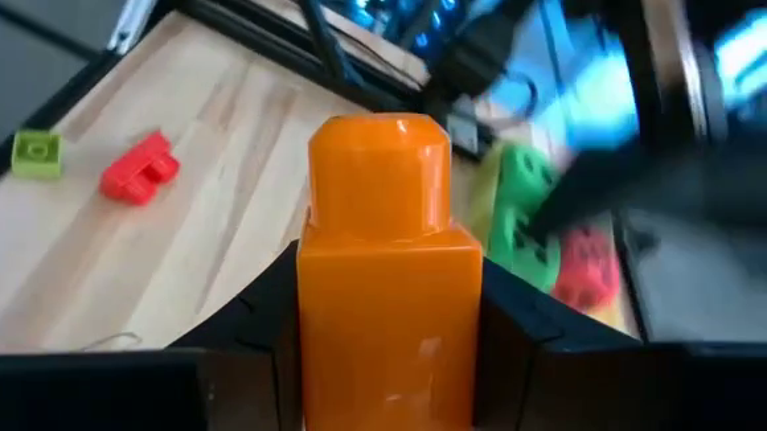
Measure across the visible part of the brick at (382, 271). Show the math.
True span ≈ 3.1 cm
Endpoints: (296, 271), (482, 271)
Span in pixels = 482 − 296 = 186 px
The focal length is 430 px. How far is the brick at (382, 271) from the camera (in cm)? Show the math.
Depth = focal length × true span / span in pixels = 430 × 3.1 / 186 = 7.2 cm
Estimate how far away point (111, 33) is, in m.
0.488
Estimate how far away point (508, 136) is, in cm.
69.6
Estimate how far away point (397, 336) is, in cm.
7.3
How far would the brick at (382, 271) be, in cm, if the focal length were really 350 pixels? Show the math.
Depth = focal length × true span / span in pixels = 350 × 3.1 / 186 = 5.8 cm
